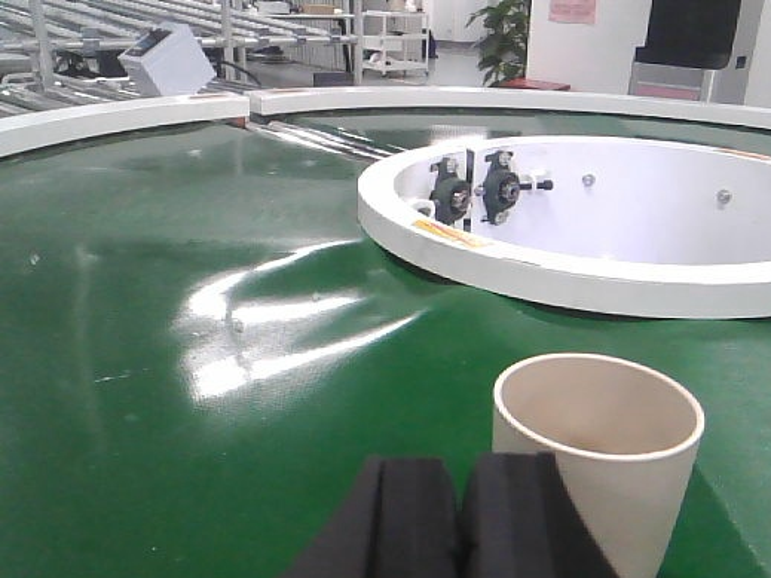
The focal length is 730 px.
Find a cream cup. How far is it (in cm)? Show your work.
Pixel: (623, 491)
Edges: (532, 358), (678, 512)
Size in the image = sqrt((678 - 532)^2 + (512 - 358)^2) = 212 px
Physical size ≈ 8.1 cm
Distance = focal length * physical size / size in the image = 730 * 8.1 / 212 = 27.9 cm
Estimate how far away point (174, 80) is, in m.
1.613
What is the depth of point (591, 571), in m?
0.091
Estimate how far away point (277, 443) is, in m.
0.408
